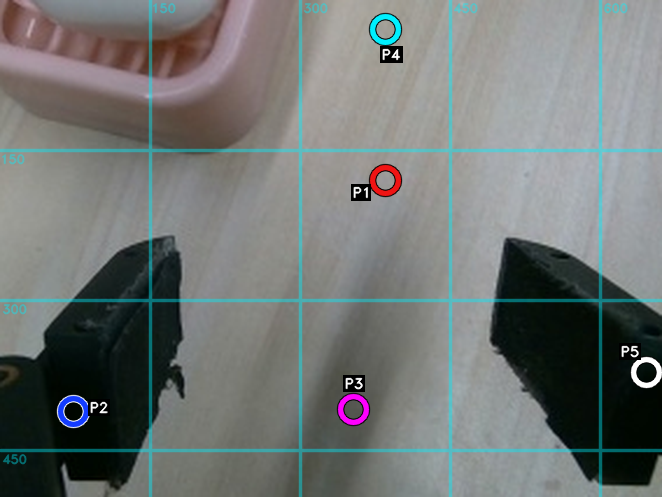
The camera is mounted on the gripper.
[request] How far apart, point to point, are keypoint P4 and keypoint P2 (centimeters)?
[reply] 14.2
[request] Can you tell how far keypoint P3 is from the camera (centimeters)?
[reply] 14.5
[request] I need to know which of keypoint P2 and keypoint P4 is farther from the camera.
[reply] keypoint P4
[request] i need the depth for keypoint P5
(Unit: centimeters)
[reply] 7.0
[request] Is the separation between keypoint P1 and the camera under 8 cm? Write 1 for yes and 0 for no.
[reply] 0
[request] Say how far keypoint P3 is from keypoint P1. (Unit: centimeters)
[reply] 6.8
